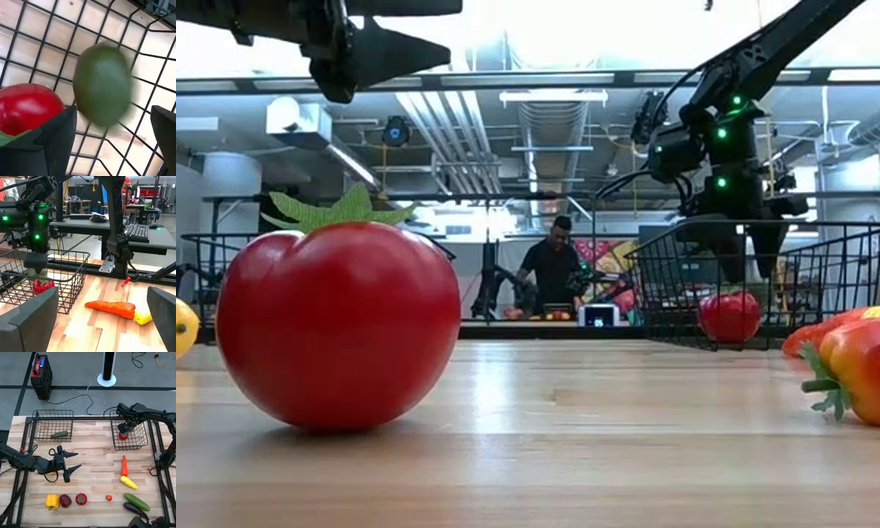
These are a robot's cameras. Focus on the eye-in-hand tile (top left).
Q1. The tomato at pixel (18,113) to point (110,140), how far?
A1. Approximately 0.126 m.

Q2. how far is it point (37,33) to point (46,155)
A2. Approximately 0.131 m.

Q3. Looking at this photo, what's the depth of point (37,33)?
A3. Approximately 0.161 m.

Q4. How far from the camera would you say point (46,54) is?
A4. Approximately 0.167 m.

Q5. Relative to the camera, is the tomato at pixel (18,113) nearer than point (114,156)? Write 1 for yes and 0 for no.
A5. 1

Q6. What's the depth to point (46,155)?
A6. Approximately 0.062 m.

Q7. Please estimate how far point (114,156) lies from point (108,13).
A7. Approximately 0.175 m.

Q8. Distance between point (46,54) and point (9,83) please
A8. Approximately 0.047 m.

